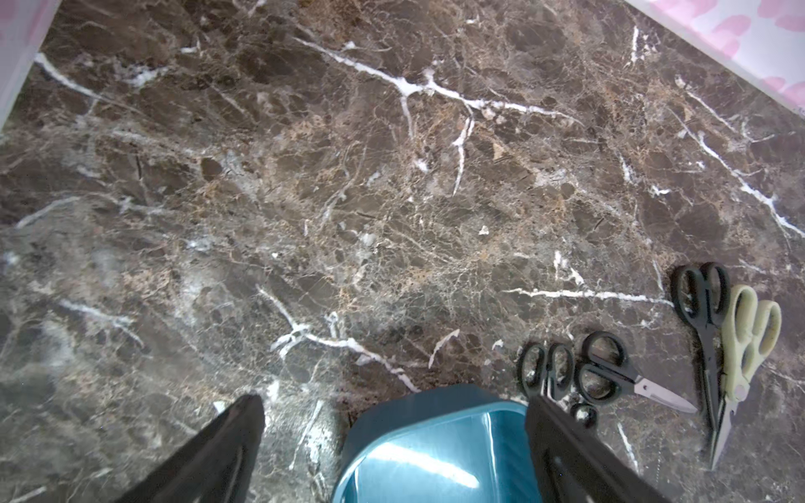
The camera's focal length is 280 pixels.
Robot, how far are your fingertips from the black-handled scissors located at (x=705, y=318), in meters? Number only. 0.403
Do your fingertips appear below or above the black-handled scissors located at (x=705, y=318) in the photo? below
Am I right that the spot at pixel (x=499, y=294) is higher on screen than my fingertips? yes
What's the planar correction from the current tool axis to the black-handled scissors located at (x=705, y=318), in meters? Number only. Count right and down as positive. [0.342, 0.113]
